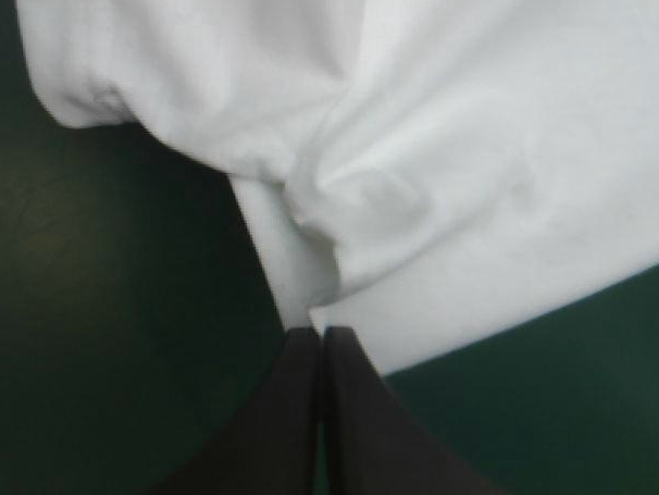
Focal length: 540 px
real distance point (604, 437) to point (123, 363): 174 millimetres
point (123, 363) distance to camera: 172 millimetres
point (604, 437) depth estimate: 207 millimetres
